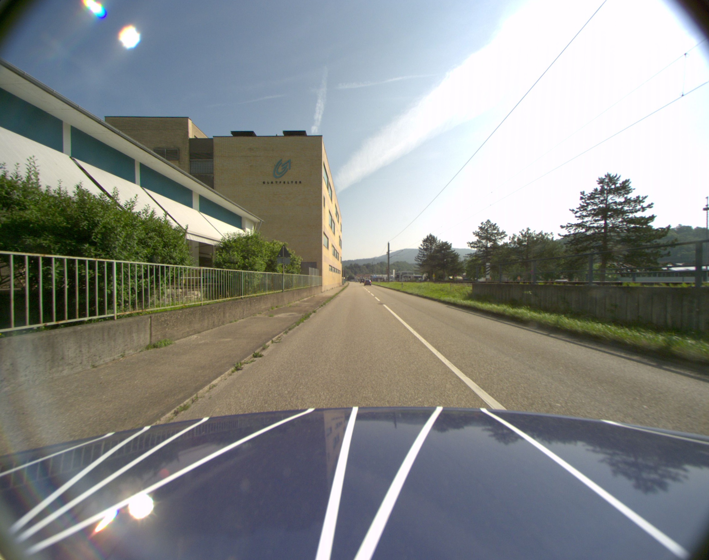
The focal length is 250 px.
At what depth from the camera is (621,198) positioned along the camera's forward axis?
79.3 feet

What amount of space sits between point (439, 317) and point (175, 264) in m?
9.72

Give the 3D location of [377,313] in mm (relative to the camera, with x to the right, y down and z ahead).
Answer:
(1051, 1521, 12202)

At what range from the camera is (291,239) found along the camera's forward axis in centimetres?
2933

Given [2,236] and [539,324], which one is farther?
[539,324]

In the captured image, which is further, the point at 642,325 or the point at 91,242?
the point at 642,325

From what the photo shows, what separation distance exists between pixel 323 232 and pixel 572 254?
27.7m

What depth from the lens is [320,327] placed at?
883 centimetres

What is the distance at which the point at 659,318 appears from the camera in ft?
18.8

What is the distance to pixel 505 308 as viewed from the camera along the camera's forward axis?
11.0m

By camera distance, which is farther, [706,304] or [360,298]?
[360,298]

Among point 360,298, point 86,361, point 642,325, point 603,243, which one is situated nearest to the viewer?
point 86,361

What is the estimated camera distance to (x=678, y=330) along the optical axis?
5399 millimetres

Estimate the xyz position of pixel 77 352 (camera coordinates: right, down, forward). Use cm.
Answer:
(-427, 106, 382)

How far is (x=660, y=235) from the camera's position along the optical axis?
2185 centimetres

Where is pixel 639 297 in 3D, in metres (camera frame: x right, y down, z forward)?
(7.01, 0.36, 6.15)

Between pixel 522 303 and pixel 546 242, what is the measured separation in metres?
32.0

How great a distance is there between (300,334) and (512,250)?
37.7 m

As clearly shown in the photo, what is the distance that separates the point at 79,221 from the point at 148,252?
1.67 meters

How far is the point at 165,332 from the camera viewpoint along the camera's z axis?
558cm

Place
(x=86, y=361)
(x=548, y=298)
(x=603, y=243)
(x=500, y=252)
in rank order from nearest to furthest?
(x=86, y=361) < (x=548, y=298) < (x=603, y=243) < (x=500, y=252)

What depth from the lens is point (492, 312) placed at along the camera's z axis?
10037 mm

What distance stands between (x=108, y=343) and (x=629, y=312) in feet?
37.7
